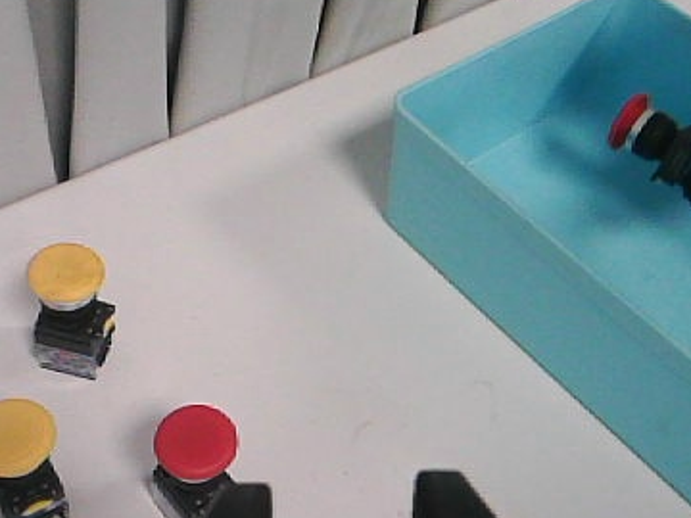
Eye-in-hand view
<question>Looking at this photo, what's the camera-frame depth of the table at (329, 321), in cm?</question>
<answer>58.5 cm.</answer>
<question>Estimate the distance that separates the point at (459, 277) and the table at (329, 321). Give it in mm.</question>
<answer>91 mm.</answer>
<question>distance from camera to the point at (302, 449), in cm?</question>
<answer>52.6 cm.</answer>
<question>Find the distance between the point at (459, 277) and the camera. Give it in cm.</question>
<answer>60.7 cm.</answer>
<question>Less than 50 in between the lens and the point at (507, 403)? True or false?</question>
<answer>True.</answer>
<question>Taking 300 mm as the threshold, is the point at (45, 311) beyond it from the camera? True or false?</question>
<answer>True.</answer>
